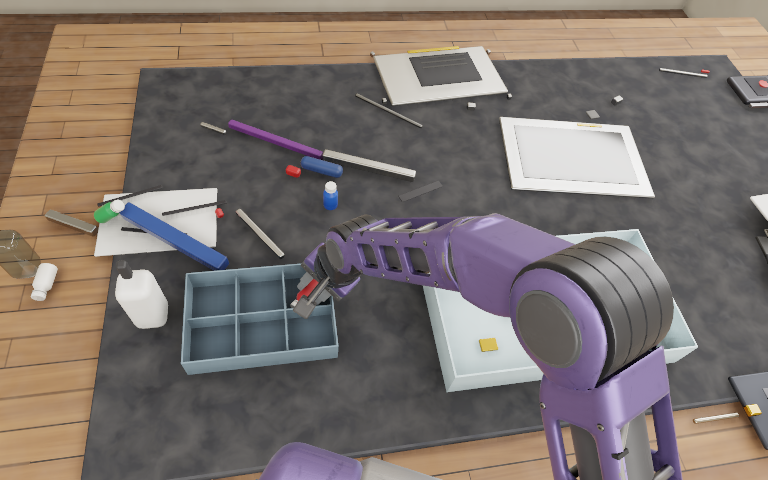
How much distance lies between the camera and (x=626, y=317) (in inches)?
13.57

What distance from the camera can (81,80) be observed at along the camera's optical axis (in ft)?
3.917

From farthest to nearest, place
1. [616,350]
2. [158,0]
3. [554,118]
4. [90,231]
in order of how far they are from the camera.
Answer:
1. [158,0]
2. [554,118]
3. [90,231]
4. [616,350]

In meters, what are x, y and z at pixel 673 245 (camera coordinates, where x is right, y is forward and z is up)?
(0.594, 1.075, -0.011)

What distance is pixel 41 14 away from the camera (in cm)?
242.1

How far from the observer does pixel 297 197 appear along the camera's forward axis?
1053 millimetres

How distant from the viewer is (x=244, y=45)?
1317mm

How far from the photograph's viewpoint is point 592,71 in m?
1.375

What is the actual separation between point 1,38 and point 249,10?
1.084 meters

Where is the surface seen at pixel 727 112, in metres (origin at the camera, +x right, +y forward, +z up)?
(0.874, 1.332, 0.324)

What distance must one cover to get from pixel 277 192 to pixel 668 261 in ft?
2.617

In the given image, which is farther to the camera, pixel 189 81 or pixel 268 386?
pixel 189 81

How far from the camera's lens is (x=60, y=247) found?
3.123ft

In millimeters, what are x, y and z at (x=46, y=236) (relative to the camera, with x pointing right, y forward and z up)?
(-620, 962, 6)

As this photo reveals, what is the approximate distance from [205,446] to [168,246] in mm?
368

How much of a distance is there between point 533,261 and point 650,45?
1.384 m

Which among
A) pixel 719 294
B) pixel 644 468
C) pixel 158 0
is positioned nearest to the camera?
pixel 644 468

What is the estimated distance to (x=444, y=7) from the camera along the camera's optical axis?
2724mm

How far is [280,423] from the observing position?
2.648 ft

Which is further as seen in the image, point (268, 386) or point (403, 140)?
point (403, 140)

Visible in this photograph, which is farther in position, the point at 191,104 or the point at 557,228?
the point at 191,104

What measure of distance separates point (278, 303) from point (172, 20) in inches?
83.23

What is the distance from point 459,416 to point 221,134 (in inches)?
29.62
